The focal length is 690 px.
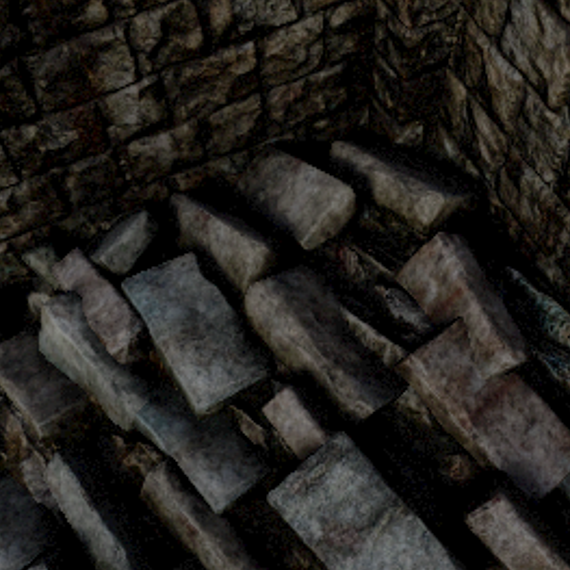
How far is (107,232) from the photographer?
452cm

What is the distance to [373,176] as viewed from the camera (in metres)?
4.40

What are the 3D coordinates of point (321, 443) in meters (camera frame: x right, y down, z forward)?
(0.15, 0.75, 3.32)

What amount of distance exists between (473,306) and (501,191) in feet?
3.19

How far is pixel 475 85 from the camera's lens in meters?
4.13

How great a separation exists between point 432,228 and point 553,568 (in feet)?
6.18

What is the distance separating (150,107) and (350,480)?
2.41 m

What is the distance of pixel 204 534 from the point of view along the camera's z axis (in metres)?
3.26

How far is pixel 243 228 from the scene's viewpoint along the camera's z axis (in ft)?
13.4

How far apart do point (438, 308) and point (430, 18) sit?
161cm

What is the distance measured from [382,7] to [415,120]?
77cm

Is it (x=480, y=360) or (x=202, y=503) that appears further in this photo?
(x=480, y=360)

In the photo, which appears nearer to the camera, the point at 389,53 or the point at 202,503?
the point at 202,503

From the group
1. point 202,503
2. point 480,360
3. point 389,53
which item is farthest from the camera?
point 389,53

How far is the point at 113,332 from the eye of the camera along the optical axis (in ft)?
12.2

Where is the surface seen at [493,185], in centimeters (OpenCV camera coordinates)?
(121, -59, 435)

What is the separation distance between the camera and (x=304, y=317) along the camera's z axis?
12.1 ft

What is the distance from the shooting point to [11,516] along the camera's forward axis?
3.66 m

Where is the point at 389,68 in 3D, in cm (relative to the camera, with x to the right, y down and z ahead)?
(61, -132, 438)

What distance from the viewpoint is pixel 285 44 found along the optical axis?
415cm

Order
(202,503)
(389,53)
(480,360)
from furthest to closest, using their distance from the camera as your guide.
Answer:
(389,53) → (480,360) → (202,503)

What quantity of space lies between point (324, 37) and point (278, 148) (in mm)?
766
